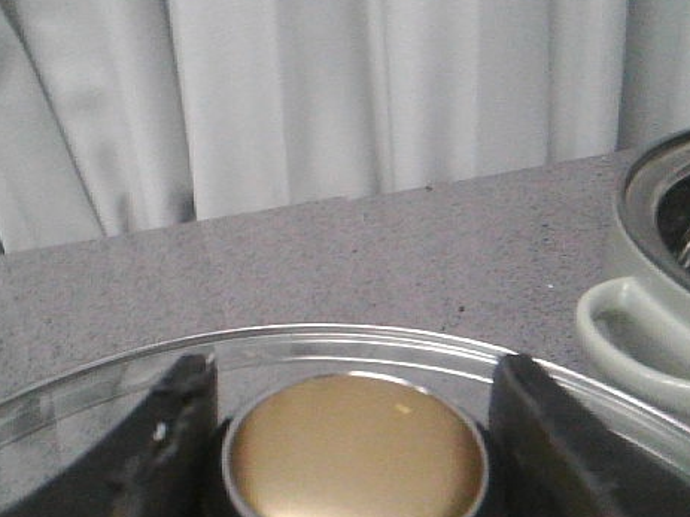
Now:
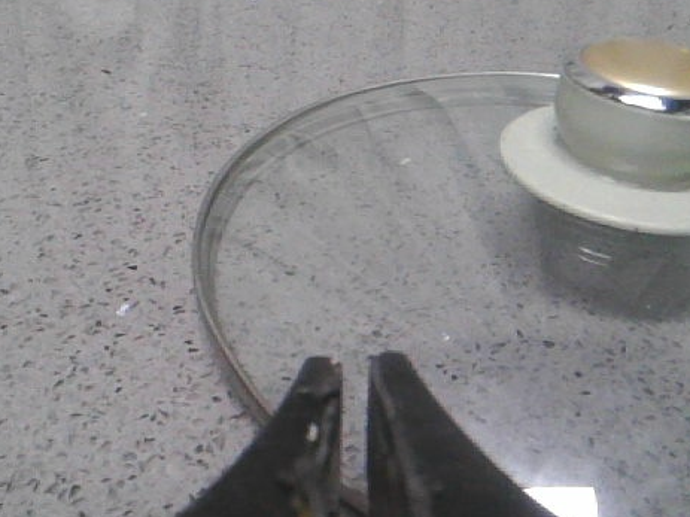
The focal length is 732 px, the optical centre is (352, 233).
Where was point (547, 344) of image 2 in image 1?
out of view
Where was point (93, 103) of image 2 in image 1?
out of view
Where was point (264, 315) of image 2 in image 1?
out of view
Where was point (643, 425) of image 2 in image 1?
out of view
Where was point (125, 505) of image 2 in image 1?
out of view
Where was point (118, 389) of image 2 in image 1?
out of view
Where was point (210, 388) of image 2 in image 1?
out of view
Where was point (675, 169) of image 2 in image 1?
out of view
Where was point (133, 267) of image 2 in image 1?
out of view
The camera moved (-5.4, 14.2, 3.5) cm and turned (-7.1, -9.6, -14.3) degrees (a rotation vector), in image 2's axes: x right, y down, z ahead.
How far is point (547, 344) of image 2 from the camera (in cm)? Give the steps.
In image 1: out of view, so can't triangulate
Estimated depth ≈ 19.6 cm
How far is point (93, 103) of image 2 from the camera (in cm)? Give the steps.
In image 1: out of view, so can't triangulate
Estimated depth ≈ 30.2 cm
